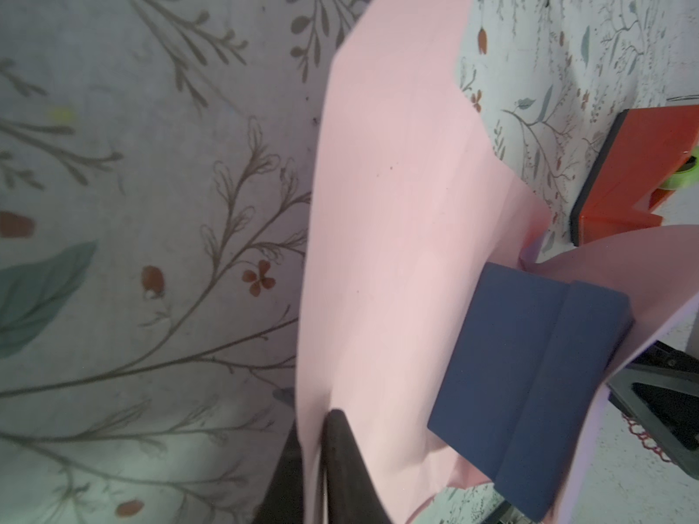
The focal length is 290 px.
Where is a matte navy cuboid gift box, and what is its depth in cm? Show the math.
Pixel: (541, 333)
Edges: (480, 470), (563, 283)
Span in pixels = √((563 - 480)² + (470 - 283)²) = 205 px
Actual span ≈ 12.4 cm
Distance = focal length · actual span / span in pixels = 290 · 12.4 / 205 = 17.5 cm
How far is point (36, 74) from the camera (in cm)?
6.0
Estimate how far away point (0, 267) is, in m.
0.064
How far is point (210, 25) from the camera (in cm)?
7.7
